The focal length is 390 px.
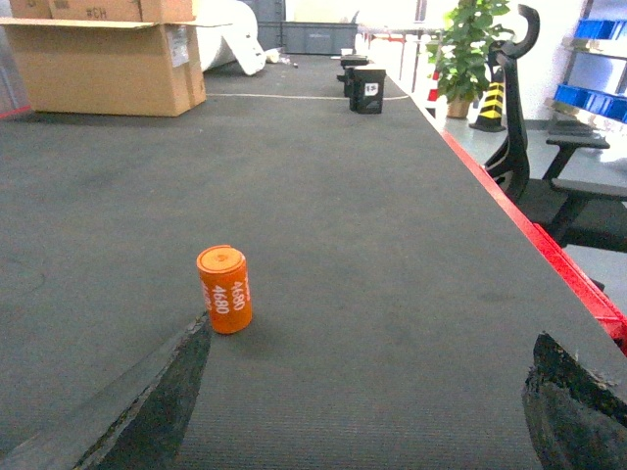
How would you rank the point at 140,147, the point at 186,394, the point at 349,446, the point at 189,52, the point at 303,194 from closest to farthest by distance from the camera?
1. the point at 186,394
2. the point at 349,446
3. the point at 303,194
4. the point at 140,147
5. the point at 189,52

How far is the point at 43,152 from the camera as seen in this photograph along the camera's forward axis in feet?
2.891

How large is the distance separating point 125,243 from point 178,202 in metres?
0.144

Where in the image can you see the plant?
[468, 44]

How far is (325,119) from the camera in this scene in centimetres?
116.8

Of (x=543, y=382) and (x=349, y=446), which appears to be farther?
(x=349, y=446)

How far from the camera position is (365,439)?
31.4cm

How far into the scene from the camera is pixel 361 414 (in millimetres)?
331

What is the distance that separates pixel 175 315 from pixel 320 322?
0.156 metres

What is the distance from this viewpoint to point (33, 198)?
2.218ft

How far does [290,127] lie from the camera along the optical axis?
3.567 ft

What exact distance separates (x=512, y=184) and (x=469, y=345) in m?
1.210

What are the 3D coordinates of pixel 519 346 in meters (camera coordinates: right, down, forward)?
(0.202, 0.103, 0.397)

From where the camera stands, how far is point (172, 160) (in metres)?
0.852

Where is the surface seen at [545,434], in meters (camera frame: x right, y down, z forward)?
(0.050, 0.043, 0.088)

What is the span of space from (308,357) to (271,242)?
8.72 inches

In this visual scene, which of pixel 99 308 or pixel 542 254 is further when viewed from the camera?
pixel 542 254

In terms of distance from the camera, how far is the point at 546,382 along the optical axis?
0.089 m
